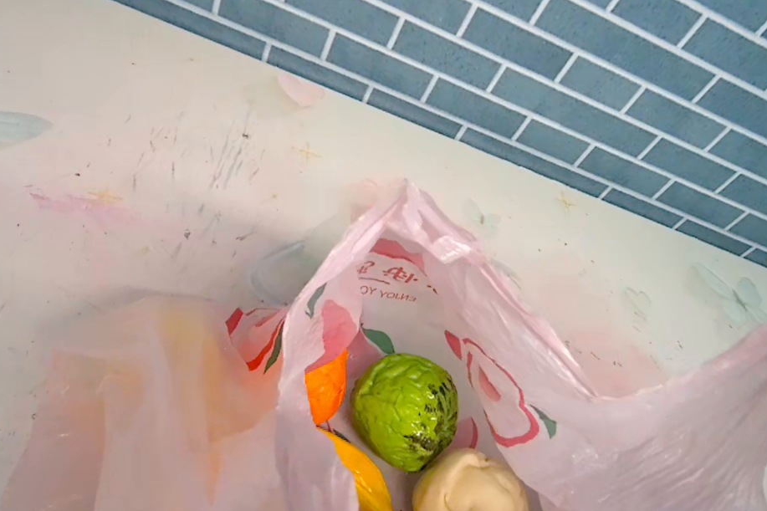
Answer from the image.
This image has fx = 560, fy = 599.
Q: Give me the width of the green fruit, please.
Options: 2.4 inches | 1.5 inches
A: 2.4 inches
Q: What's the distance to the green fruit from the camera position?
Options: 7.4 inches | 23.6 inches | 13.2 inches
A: 13.2 inches
